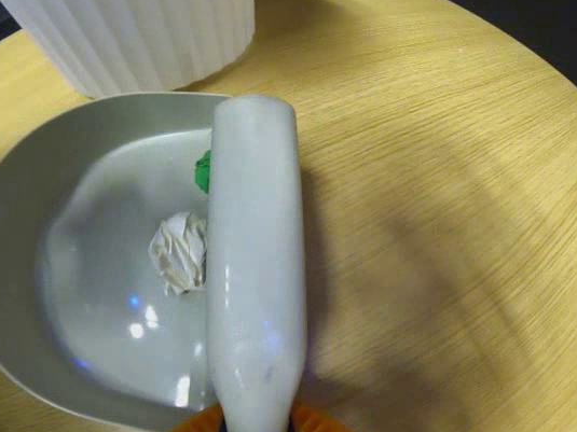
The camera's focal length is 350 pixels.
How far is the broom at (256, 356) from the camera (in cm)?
12.4
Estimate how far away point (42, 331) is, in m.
0.192
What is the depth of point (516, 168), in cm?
21.7
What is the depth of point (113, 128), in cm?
20.9
